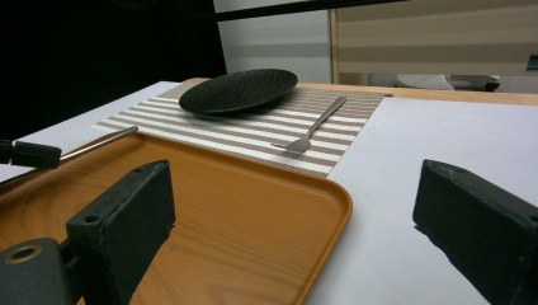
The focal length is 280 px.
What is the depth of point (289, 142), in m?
0.334
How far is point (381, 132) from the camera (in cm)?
32.0
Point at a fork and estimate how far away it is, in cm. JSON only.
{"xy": [300, 145], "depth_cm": 32.0}
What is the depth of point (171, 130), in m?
0.422
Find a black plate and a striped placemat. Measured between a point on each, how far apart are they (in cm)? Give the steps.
Black plate: at (241, 90), depth ≈ 50.8 cm
Striped placemat: at (241, 134), depth ≈ 37.3 cm
Difference across the image ≈ 8.9 cm
Depth difference = 50.8 − 37.3 = 13.5 cm
Straight-line distance = √(difference across the image² + depth difference²) = √(8.9² + 13.5²) = 16.2 cm
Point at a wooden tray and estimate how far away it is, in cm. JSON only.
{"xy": [244, 253], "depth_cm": 20.0}
